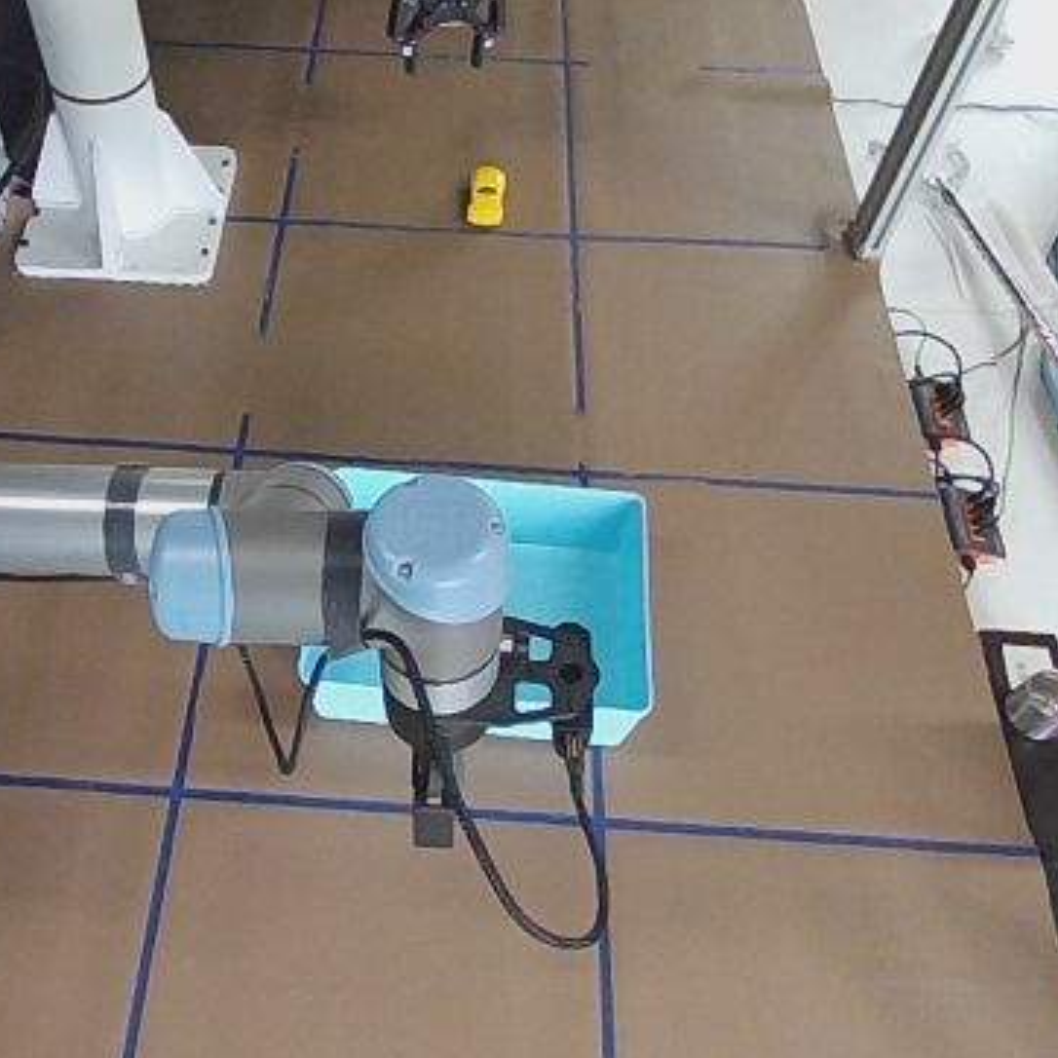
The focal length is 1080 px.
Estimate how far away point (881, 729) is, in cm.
106.0
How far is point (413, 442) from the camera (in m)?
1.261
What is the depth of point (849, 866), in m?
0.984
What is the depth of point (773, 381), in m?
1.318
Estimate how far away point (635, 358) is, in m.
1.343
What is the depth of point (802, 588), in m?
1.152
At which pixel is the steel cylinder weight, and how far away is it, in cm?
(1044, 705), 108.4 cm
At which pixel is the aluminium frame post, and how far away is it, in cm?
(942, 106), 124.5 cm
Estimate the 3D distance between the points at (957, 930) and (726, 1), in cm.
146.5
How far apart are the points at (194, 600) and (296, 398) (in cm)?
74.5
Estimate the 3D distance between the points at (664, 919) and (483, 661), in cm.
47.9
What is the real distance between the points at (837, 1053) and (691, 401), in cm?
70.3
